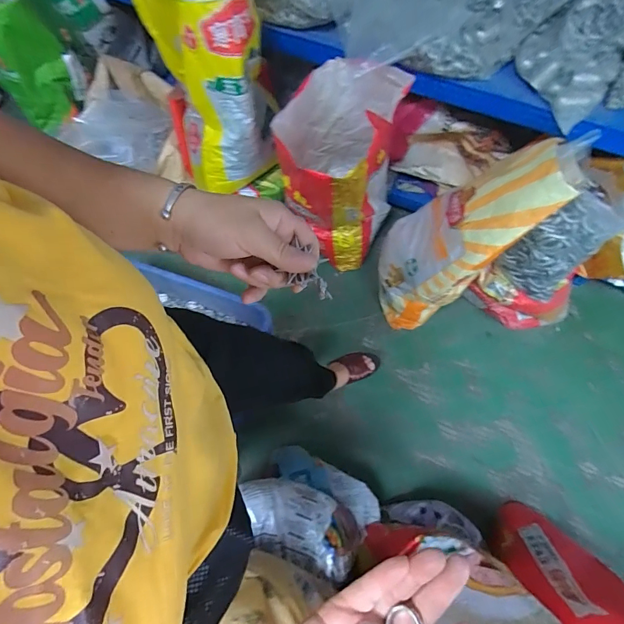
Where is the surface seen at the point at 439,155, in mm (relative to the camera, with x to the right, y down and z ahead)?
(397, -485, 1200)

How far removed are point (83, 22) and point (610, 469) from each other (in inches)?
84.37

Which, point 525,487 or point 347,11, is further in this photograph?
point 525,487

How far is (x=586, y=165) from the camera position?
90.2 centimetres

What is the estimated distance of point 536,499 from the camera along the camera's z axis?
1.115 meters

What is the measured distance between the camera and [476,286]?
3.939 feet

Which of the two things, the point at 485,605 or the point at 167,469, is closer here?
the point at 167,469

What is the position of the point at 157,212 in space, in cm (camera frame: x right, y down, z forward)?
(-11.2, -7.3, 28.1)

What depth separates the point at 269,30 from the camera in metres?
1.019

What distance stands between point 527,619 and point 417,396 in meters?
0.671

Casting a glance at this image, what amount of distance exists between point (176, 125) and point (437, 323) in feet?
3.458

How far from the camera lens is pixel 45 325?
0.153m

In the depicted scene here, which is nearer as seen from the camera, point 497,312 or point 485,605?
point 485,605

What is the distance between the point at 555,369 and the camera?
1.251 metres

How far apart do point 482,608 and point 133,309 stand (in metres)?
0.695

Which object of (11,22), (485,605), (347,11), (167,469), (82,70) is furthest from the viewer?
(82,70)

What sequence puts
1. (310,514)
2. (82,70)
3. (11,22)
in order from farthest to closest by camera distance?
(82,70) → (11,22) → (310,514)

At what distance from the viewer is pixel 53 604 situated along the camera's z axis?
0.143 metres

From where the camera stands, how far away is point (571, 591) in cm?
77.9

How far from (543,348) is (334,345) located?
68.4 centimetres

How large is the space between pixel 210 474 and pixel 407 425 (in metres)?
1.007

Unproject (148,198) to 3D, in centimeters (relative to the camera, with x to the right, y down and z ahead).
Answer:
(-11.8, -8.2, 28.0)

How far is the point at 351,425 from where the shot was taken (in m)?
1.208
